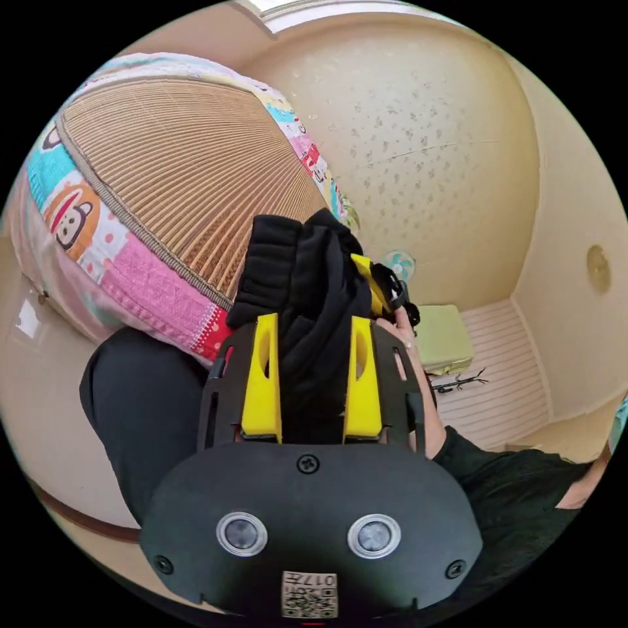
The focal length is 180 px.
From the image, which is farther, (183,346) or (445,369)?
(445,369)

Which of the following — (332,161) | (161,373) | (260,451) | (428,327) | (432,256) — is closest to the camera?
(260,451)

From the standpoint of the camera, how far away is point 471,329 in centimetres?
208.9

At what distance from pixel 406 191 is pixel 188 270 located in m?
1.618

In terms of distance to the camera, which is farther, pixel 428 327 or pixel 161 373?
pixel 428 327

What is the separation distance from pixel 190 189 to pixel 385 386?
27.1 cm

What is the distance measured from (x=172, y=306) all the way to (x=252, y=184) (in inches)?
10.93

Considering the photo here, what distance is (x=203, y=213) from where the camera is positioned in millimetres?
171

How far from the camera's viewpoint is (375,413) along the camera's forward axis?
6.7cm

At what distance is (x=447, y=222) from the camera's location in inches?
50.15

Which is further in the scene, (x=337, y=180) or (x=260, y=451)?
(x=337, y=180)

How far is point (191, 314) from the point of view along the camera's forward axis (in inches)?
6.05

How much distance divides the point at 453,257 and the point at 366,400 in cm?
219.0

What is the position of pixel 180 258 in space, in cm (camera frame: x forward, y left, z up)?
(14.2, 13.0, 6.0)

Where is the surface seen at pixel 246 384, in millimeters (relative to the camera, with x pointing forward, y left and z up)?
(76, 31, -28)

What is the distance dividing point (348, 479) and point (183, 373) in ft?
0.595

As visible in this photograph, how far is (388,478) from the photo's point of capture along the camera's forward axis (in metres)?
0.041

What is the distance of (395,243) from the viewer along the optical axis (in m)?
1.539

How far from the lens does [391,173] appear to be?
103.9 cm

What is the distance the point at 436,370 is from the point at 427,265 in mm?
1311

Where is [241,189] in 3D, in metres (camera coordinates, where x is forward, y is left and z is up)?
(0.243, 0.122, 0.216)

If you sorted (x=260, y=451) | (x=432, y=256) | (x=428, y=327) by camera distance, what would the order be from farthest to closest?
1. (x=428, y=327)
2. (x=432, y=256)
3. (x=260, y=451)

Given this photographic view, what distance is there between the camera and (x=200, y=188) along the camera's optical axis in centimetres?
16.8
